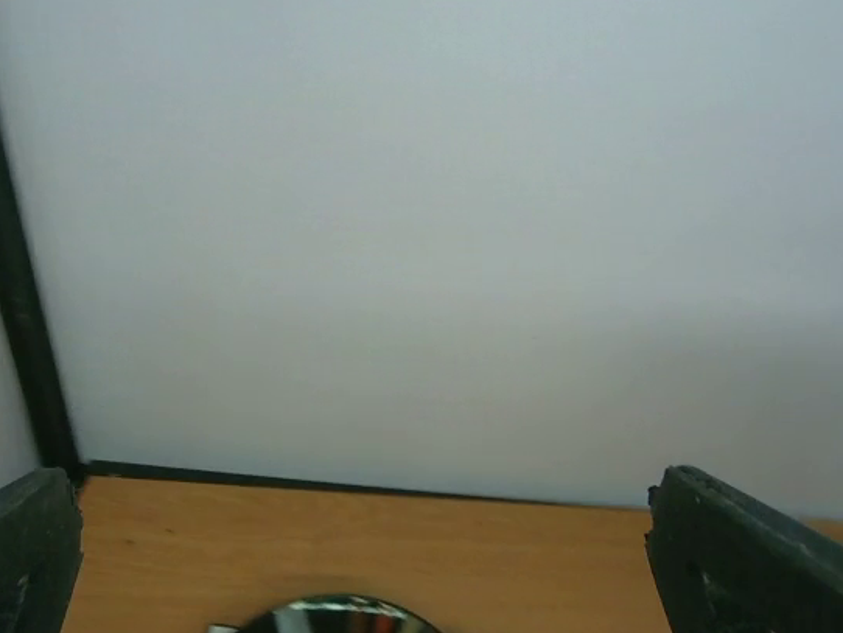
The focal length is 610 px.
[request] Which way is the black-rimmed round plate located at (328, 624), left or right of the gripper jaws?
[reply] The black-rimmed round plate? left.
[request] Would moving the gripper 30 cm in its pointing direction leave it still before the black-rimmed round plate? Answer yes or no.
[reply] No.
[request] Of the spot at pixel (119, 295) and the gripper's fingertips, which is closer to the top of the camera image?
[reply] The spot at pixel (119, 295) is nearer the top of the camera image than the gripper's fingertips.
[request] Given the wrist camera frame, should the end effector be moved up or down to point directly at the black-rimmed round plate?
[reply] It's down.
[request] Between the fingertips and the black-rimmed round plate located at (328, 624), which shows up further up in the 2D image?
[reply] The fingertips are further up in the 2D image.
